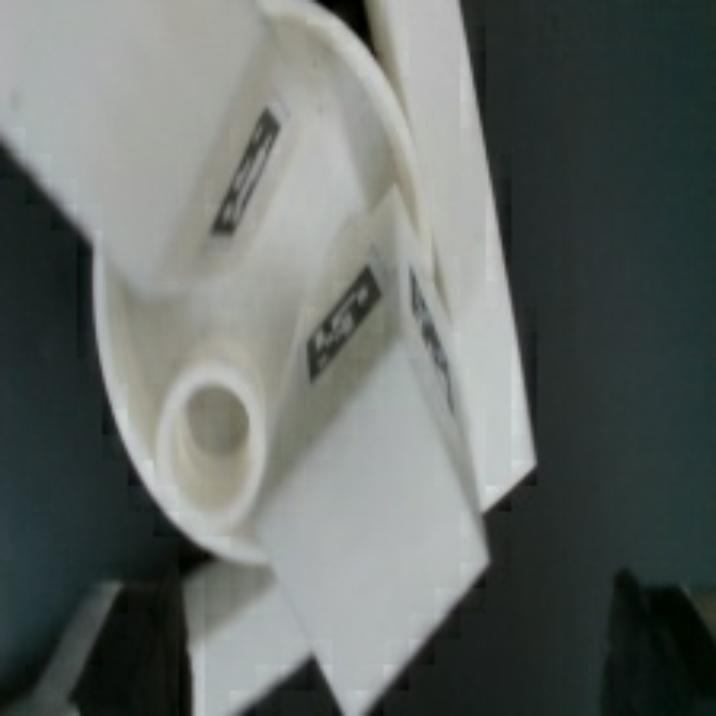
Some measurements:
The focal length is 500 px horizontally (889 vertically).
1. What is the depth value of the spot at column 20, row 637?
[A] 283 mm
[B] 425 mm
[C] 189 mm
[C]
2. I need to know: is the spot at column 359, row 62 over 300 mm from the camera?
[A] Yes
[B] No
[B]
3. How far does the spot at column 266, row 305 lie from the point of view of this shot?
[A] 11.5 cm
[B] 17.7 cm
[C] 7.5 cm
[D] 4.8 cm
[B]
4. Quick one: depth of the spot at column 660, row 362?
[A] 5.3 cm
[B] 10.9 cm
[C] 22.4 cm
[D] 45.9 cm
[C]
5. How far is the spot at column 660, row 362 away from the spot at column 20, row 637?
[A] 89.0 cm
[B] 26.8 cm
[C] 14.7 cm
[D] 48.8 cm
[B]
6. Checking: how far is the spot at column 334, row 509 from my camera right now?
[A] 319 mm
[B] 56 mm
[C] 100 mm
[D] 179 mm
[C]
